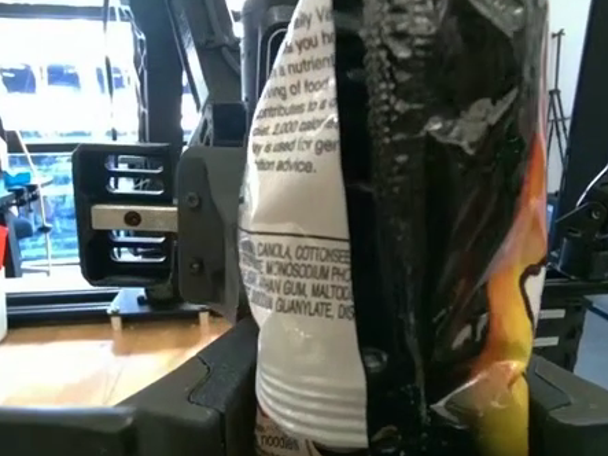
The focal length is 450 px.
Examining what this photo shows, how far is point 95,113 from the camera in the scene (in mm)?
2960

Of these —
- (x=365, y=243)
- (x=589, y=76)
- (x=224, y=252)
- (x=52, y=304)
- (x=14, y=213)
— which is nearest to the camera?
(x=365, y=243)

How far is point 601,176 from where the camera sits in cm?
61.4

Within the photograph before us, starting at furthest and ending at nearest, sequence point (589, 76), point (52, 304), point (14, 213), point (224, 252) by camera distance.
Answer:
point (589, 76) > point (14, 213) > point (52, 304) > point (224, 252)

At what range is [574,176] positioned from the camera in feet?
9.198

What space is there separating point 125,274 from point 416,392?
0.514ft

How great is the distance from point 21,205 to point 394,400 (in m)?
2.287

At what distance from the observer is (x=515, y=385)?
2.45 inches

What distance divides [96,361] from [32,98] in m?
3.004

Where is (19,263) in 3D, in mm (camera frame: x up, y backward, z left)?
(-164, -2060, 1320)

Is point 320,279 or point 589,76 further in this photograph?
point 589,76

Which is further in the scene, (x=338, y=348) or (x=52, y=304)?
(x=52, y=304)

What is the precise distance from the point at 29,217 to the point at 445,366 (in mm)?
2402

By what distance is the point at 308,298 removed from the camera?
0.063 m

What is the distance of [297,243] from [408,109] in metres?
0.023

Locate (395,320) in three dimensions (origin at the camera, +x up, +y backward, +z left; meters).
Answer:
(-0.012, -0.059, -0.012)

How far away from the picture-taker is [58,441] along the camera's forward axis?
0.035 metres

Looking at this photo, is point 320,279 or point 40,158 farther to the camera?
point 40,158

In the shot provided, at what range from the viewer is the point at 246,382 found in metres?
0.067

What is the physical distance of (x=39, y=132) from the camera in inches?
115.12

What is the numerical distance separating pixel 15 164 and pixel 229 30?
10.206ft

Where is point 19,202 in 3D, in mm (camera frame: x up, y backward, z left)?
(110, -1936, 1236)

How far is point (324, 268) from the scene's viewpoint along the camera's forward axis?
0.061m
